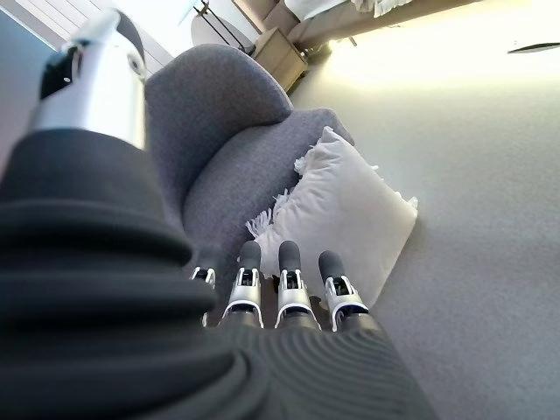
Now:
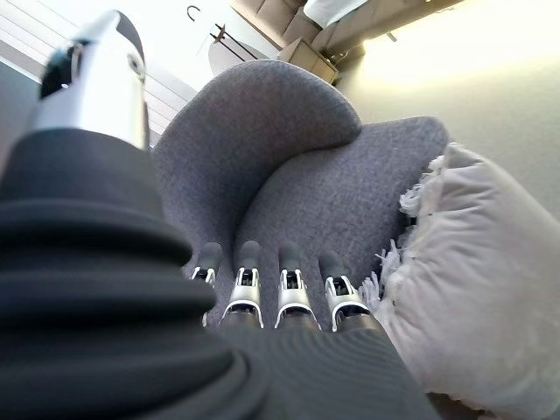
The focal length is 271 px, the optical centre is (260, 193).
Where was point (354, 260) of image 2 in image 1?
[258, 199]
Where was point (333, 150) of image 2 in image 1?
[270, 126]
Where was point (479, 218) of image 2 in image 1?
[328, 174]
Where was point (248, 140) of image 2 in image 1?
[208, 109]
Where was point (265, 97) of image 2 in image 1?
[222, 75]
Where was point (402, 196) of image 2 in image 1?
[296, 160]
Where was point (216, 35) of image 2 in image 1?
[199, 9]
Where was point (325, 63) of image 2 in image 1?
[297, 55]
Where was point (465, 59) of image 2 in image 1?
[395, 71]
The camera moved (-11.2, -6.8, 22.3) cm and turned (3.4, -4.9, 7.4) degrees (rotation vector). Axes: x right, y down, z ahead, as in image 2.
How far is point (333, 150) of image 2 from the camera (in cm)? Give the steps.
In image 1: (270, 126)
Lens distortion: small
Without the rotation = (270, 126) rotated by (-3.4, 4.9, -7.4) degrees = (285, 140)
Shift in x = 285 - 333 = -48 px
Pixels from centre = 285 - 260 = 25 px
Depth = (focal length * move right - pixels from centre * move ahead) / shift = (271 * (-11.2) - 25 * 22.3) / (-48) = (-3035.2 - 557.5) / (-48) = -3592.7 / (-48) = 74.8 cm
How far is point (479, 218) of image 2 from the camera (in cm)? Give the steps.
In image 1: (328, 174)
Lens distortion: too large to triangulate
Estimated depth ~ 41.6 cm
